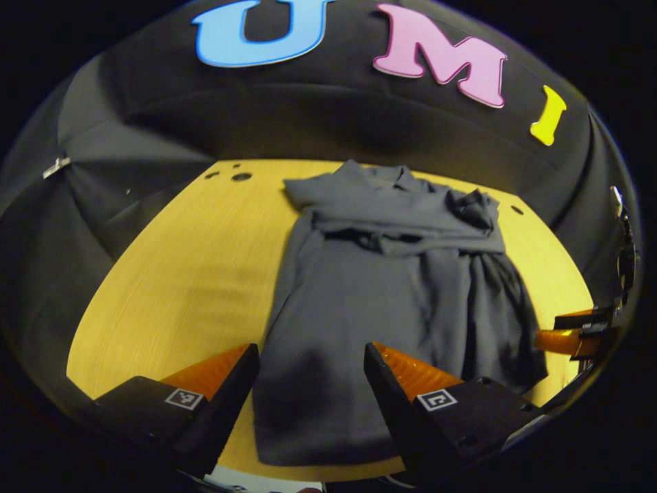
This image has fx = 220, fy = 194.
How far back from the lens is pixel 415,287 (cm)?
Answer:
Roughly 24.6 cm.
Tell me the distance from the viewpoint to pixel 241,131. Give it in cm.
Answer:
Roughly 47.5 cm.
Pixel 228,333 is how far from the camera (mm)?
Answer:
Roughly 197 mm.
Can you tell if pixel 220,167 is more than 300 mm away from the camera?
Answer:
Yes.
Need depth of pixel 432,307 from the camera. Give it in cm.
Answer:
Roughly 21.8 cm.
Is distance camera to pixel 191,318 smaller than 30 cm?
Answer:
Yes.
